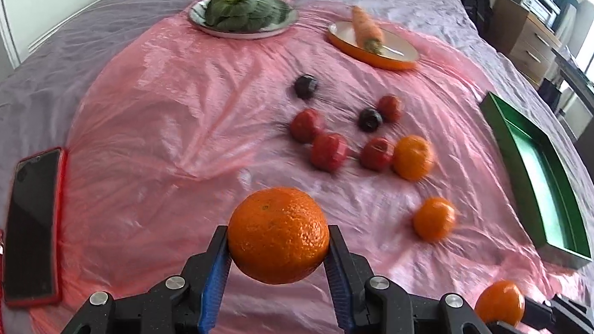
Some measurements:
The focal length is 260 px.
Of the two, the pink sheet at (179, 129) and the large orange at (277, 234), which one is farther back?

I think the pink sheet.

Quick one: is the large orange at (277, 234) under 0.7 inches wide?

Nope

